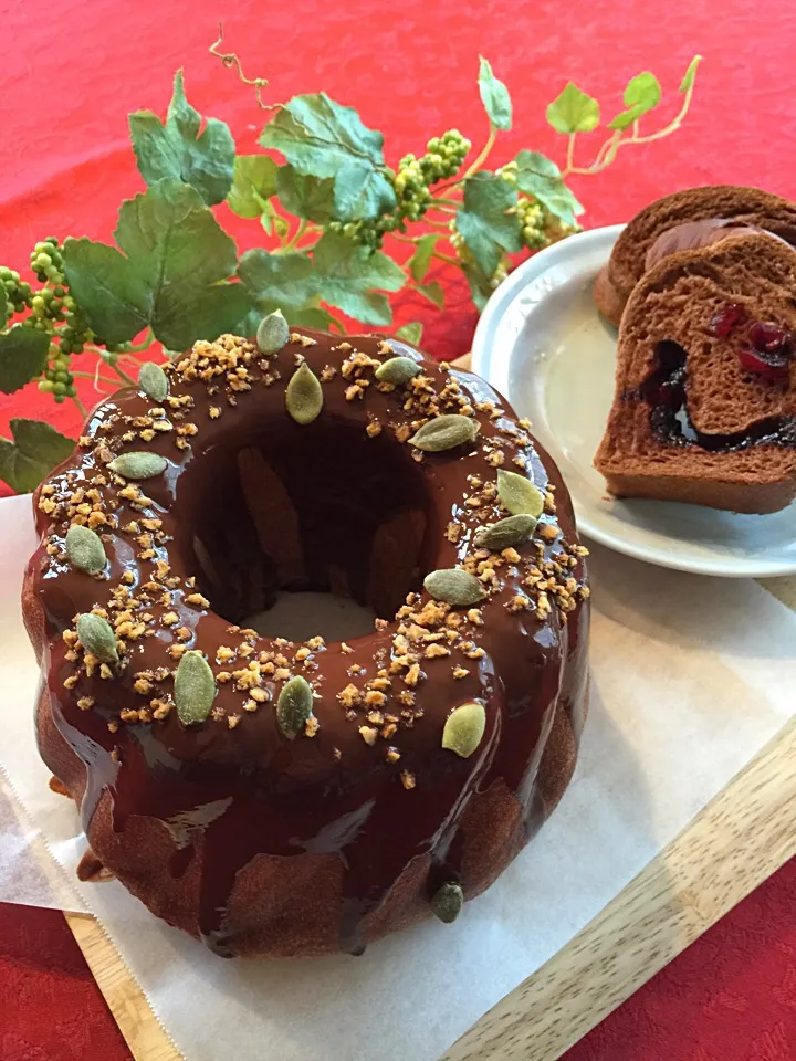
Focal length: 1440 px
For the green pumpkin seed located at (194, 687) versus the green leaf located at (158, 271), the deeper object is the green leaf.
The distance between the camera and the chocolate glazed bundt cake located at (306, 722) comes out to 31.9 cm.
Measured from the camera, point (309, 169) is 43.0 cm away.
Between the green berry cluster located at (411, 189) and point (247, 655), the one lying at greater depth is the green berry cluster located at (411, 189).
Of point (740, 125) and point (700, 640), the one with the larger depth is point (740, 125).
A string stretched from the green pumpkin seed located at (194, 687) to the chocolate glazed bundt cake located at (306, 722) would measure 2.6 cm.
